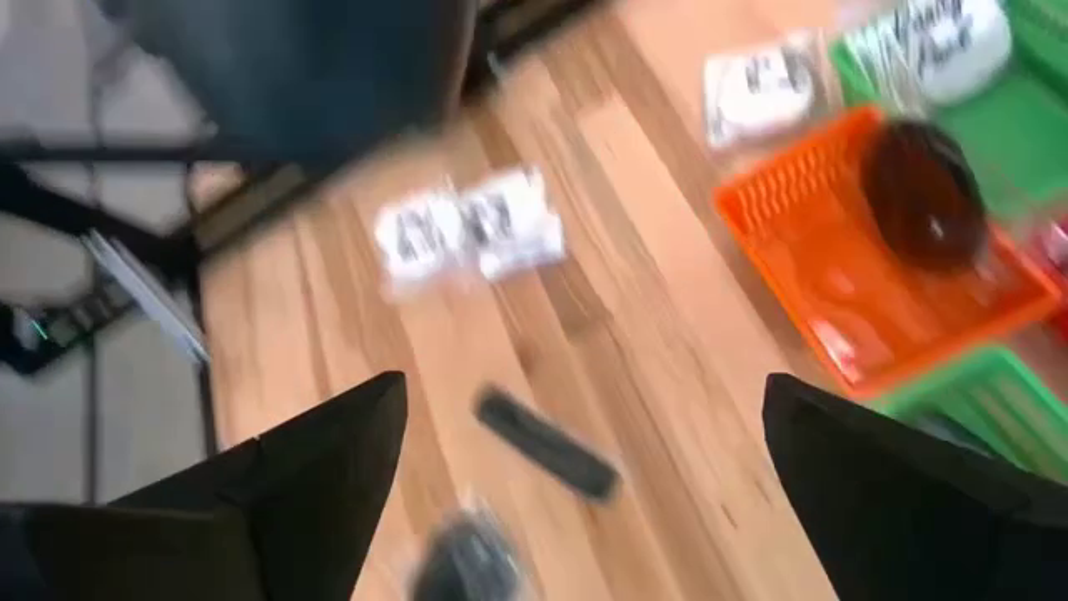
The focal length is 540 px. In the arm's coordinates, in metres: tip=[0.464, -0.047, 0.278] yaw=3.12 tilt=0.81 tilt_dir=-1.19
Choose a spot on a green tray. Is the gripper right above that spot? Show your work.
Green tray: pixel (985, 391)
Spot straight below the gripper: (715, 474)
Gap right in the image ≈ 0.152 m
Gap up in the image ≈ 0.039 m
Image right, in the arm's axes = (cos(yaw), sin(yaw)) = (cos(3.12), sin(3.12)) = (-1.000, 0.022)
Image up, in the arm's axes = (-sin(yaw), cos(yaw)) = (-0.022, -1.000)
Move = gap right × image right + gap up × image up = 0.152 × (-1.000, 0.022) + 0.039 × (-0.022, -1.000) = (-0.153, -0.036) m
Goal = tip + move = (0.464, -0.047) + (-0.153, -0.036) = (0.311, -0.083) m
Distance to move = √((-0.153)² + (-0.036)²) = 0.157 m
Lined up (within 0.02 m)? 0.157 ≥ 0.02, so no
